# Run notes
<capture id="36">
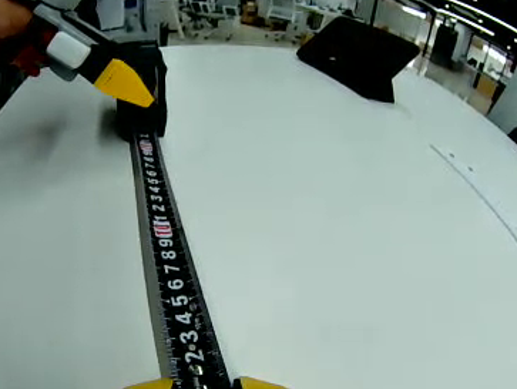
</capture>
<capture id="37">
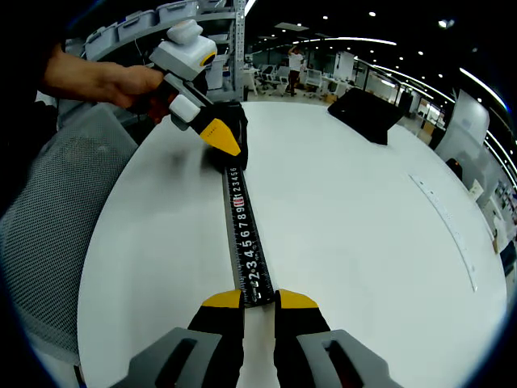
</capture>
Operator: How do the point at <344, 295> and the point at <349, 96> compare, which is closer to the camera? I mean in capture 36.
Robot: point at <344, 295>
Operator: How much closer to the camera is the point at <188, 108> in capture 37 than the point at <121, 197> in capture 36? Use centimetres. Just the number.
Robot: 4.3
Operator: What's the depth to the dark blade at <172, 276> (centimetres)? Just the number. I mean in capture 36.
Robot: 14.4
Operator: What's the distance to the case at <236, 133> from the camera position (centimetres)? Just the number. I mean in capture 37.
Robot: 20.1
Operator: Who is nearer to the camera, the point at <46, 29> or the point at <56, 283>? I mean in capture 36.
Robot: point at <56, 283>
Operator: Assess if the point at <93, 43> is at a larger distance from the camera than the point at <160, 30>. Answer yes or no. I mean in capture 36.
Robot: No.
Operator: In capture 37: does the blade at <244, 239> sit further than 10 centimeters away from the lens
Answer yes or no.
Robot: Yes.
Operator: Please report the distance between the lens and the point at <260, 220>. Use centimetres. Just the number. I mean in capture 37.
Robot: 17.7
